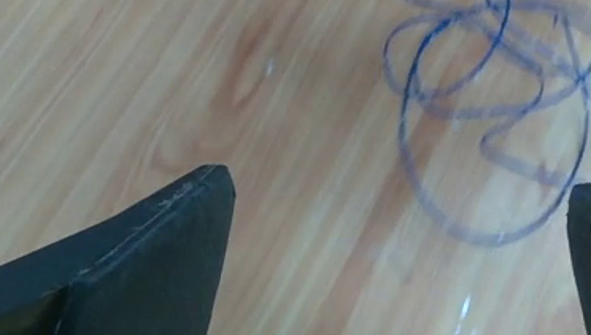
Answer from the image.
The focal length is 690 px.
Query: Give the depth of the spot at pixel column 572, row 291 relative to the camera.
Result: about 32.4 centimetres
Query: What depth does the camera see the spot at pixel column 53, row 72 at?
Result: about 35.3 centimetres
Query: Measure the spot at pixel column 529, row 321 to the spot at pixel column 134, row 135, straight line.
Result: about 21.0 centimetres
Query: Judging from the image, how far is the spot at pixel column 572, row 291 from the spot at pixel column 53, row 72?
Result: about 27.5 centimetres
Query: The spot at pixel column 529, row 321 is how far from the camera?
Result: about 32.3 centimetres
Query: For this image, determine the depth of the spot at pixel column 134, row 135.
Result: about 34.6 centimetres
